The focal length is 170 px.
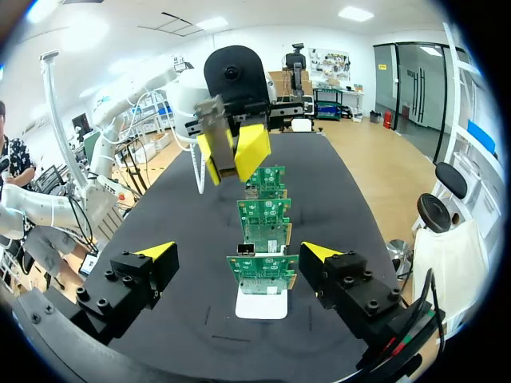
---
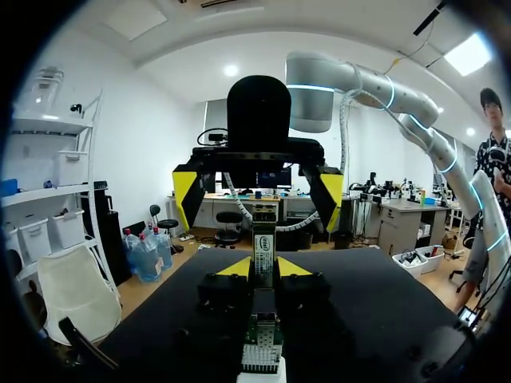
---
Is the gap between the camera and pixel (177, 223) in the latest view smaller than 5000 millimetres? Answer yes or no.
yes

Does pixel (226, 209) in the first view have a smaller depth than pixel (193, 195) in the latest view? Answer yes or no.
no

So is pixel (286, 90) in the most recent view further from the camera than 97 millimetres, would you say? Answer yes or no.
yes

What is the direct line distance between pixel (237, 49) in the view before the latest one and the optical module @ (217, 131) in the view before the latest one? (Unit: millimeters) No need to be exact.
127 millimetres

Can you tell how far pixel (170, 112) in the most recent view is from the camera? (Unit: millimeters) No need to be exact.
2258 millimetres

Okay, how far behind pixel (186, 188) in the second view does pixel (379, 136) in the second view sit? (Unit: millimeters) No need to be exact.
2439 millimetres

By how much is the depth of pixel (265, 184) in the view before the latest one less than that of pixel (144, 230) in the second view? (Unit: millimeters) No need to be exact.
1371 millimetres

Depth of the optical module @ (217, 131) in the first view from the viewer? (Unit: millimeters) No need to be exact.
87 millimetres

